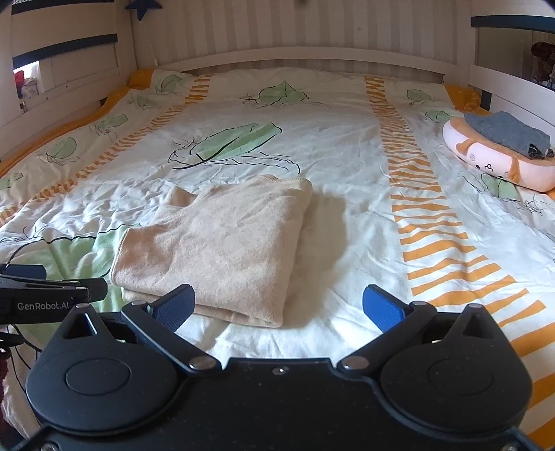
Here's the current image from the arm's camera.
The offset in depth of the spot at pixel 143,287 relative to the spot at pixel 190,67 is -94.0 centimetres.
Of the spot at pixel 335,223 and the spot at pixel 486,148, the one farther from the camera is the spot at pixel 486,148.
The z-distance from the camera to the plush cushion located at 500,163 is 39.5 centimetres.
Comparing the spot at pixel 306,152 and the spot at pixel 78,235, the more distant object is the spot at pixel 306,152.
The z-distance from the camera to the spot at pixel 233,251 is 25.6 centimetres.
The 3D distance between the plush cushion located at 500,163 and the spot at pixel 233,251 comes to 55.9 centimetres.
